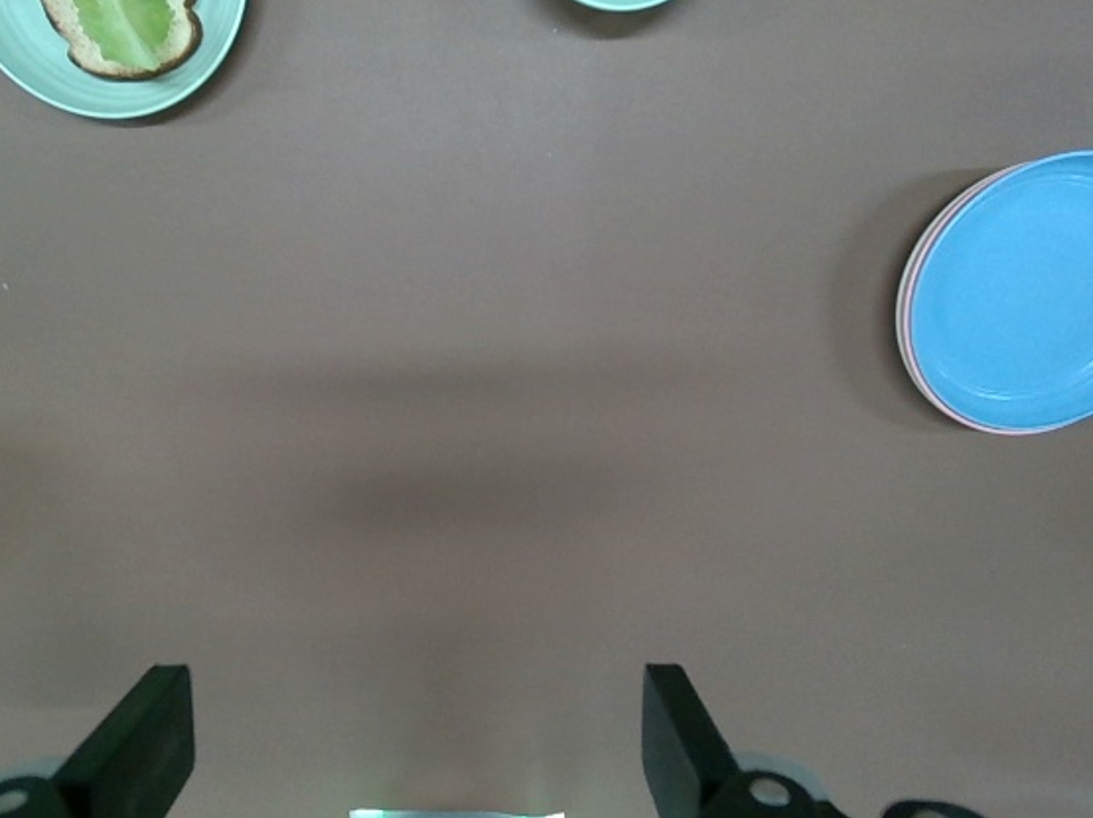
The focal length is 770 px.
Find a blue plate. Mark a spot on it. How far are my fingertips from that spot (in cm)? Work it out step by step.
Where the fingertips would meet: at (419, 681), depth ≈ 16.4 cm
Blue plate: at (1003, 286), depth ≈ 55.6 cm
Ahead = object depth - fingertip depth = 55.6 - 16.4 = 39.2 cm
Right of the fingertips ≈ 40.3 cm
Down from the fingertips ≈ -14.0 cm
Total distance = sqrt(ahead^2 + right^2 + down^2) = sqrt(39.2^2 + 40.3^2 + (-14.0)^2) = 57.9 cm
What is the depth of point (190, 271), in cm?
56.8
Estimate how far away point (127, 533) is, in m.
0.622
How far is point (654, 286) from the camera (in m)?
0.565
